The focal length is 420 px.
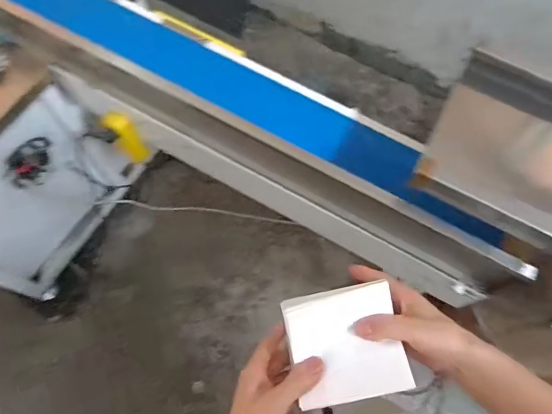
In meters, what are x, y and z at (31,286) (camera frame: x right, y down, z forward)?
(-0.771, 0.250, 1.370)

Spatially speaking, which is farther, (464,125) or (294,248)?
(464,125)

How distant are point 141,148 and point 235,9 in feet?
3.63

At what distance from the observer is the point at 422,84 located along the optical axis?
177.2 centimetres

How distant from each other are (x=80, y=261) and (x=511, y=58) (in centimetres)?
177.3

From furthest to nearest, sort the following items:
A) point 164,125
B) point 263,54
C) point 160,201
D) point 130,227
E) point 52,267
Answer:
point 263,54 > point 160,201 > point 130,227 > point 52,267 > point 164,125

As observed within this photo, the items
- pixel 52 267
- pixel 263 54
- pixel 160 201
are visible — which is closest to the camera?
pixel 52 267

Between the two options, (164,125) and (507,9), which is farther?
(507,9)

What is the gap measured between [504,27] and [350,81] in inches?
26.35

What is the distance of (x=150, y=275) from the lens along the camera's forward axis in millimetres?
1614

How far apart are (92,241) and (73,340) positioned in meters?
0.39

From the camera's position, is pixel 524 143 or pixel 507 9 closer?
pixel 507 9

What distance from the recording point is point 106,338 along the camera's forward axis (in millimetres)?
1604

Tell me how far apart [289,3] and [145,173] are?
0.95m

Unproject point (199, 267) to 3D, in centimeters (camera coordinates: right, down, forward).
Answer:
(-28.9, 23.0, 161.4)

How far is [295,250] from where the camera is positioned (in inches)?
60.63

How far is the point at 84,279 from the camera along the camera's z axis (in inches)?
60.13

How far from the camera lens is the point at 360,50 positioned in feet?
6.00

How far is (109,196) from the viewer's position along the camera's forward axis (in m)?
1.45

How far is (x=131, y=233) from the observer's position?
5.151 feet

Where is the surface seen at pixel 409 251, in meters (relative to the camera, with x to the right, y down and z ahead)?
(0.265, 0.088, 0.817)

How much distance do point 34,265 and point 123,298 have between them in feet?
1.19

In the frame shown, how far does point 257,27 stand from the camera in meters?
1.89
